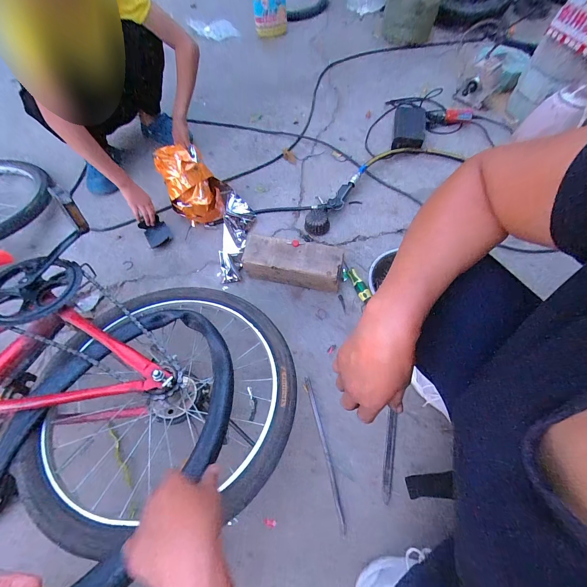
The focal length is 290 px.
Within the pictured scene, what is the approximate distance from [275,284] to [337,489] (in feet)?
1.60

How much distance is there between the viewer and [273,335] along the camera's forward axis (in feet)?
2.00

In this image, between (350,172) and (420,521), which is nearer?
(420,521)

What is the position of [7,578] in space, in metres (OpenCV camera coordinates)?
(-0.319, 0.318, 0.322)

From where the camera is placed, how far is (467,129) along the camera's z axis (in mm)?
1032

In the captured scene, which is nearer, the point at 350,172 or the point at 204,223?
the point at 204,223

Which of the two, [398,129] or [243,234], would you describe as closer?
[243,234]

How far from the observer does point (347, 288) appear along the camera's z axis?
777 mm

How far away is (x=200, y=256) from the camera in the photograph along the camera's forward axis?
0.82 m

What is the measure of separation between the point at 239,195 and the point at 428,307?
74.4 cm

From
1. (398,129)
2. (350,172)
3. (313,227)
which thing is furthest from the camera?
(398,129)

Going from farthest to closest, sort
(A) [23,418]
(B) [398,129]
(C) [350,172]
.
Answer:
(B) [398,129] → (C) [350,172] → (A) [23,418]

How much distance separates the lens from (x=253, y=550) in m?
0.57

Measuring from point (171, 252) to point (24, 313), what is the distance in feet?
1.17

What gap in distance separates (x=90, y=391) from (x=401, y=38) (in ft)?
5.51

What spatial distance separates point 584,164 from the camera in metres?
0.22

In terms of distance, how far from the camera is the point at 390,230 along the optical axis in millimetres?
868

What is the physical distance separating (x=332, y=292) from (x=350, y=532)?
51.4cm

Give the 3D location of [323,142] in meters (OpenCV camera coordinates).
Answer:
(0.106, -0.530, 1.009)

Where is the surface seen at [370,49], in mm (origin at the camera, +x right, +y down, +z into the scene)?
(334, -1064, 1256)

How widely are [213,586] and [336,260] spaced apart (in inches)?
24.07

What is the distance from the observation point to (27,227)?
85.5 cm

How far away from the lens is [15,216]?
826mm
